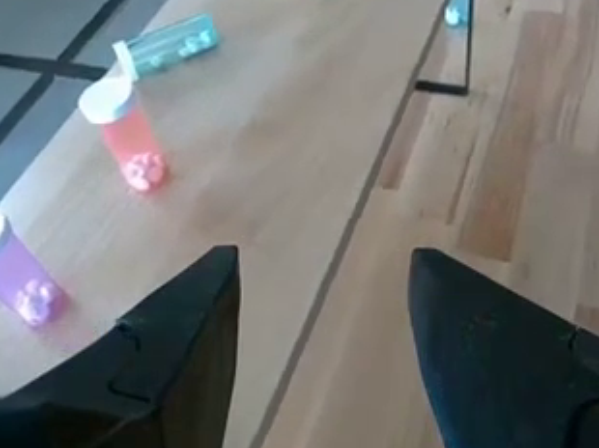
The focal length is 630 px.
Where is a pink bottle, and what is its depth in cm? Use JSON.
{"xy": [109, 105], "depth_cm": 29.8}
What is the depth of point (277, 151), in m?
0.336
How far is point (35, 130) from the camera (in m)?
1.958
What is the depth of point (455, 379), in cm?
8.6
